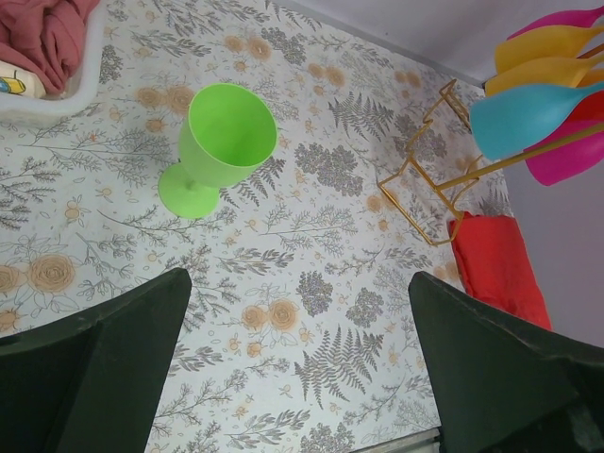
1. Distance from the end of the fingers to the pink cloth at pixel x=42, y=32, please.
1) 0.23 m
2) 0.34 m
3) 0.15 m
2
